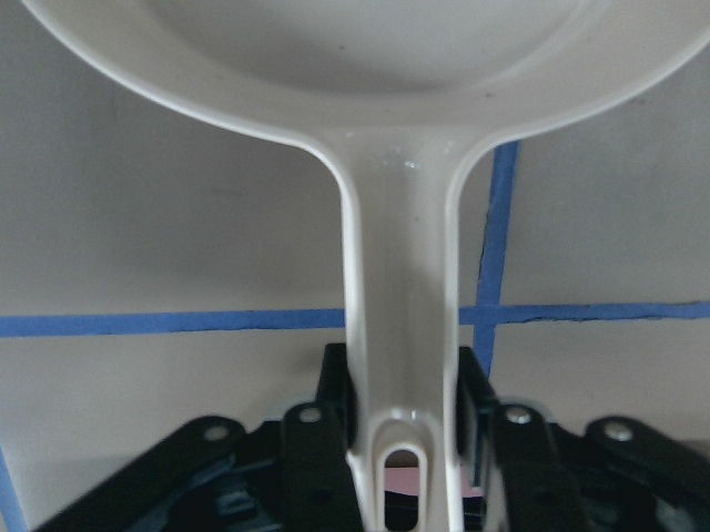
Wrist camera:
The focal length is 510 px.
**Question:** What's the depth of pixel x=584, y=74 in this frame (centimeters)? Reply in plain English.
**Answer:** The image puts pixel x=584, y=74 at a depth of 15.1 centimeters.

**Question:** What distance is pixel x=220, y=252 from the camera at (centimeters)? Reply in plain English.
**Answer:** Pixel x=220, y=252 has a depth from the camera of 22.1 centimeters.

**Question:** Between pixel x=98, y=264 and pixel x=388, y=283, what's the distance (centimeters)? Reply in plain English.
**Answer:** The straight-line distance between pixel x=98, y=264 and pixel x=388, y=283 is 14.3 centimeters.

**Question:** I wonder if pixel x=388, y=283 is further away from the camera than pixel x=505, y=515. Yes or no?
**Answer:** yes

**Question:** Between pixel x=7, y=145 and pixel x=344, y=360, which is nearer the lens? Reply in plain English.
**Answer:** Depth-wise, of pixel x=344, y=360 and pixel x=7, y=145, the nearer is pixel x=344, y=360.

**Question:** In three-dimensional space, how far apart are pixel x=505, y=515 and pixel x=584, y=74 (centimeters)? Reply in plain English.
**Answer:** Straight-line distance, pixel x=505, y=515 to pixel x=584, y=74: 12.7 centimeters.

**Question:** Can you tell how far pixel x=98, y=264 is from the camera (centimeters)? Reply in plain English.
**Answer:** From the lens, pixel x=98, y=264 is about 21.9 centimeters away.

